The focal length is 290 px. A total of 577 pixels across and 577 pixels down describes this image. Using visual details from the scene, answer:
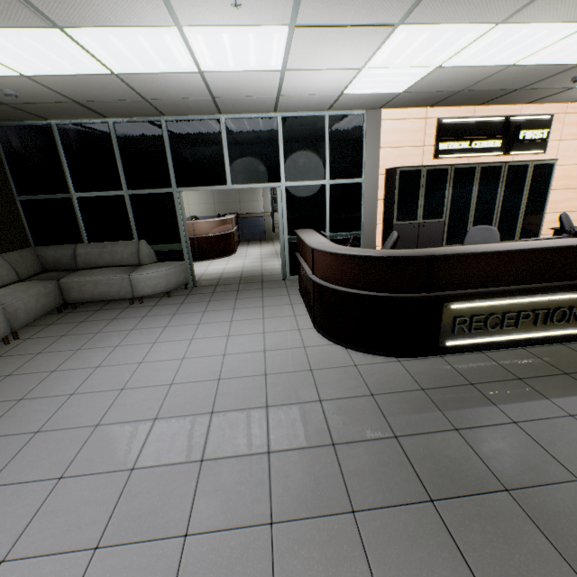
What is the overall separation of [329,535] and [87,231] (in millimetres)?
6489

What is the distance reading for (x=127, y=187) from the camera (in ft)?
18.4

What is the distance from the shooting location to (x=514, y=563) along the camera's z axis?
1.48 m

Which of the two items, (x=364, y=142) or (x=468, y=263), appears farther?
(x=364, y=142)

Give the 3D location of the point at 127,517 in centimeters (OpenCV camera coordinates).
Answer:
(-100, 143, 180)

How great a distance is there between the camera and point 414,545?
158cm

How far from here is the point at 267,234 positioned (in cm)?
1205

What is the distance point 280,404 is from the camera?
8.82ft

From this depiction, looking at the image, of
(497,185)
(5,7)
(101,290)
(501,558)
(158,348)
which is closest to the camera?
(501,558)

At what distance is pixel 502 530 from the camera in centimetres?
163

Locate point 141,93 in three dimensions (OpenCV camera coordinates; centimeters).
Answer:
(-206, -274, 405)

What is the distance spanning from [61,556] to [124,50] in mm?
4087

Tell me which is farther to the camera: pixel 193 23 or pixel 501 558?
pixel 193 23

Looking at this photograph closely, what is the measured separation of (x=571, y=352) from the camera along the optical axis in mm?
3232

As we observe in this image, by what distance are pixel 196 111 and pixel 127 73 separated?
1.74m

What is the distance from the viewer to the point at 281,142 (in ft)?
18.4

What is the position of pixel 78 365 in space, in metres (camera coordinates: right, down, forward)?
(-2.55, 0.94, 3.51)

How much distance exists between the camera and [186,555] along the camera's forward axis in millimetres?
1590

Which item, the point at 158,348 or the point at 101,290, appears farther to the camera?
the point at 101,290

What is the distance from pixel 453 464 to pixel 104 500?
93.7 inches

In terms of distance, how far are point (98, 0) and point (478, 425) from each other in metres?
4.39

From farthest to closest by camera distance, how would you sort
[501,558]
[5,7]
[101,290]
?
[101,290]
[5,7]
[501,558]

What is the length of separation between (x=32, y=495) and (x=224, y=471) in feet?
4.25
